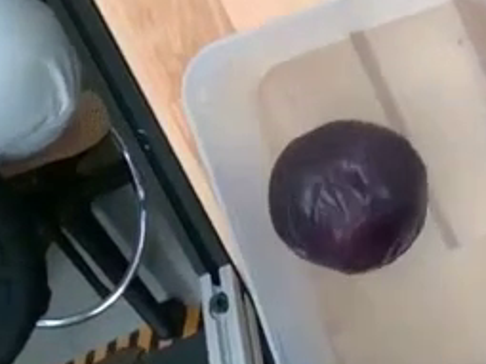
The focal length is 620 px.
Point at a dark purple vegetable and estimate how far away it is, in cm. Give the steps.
Pixel: (349, 178)
Opposite edges: (269, 197), (427, 197)
Apparent span = 427 - 269 = 158 px
Real span ≈ 6.5 cm
Depth = focal length * real span / apparent span = 620 * 6.5 / 158 = 25.5 cm
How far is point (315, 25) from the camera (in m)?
0.241
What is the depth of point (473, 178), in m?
0.271
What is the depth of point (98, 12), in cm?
29.3
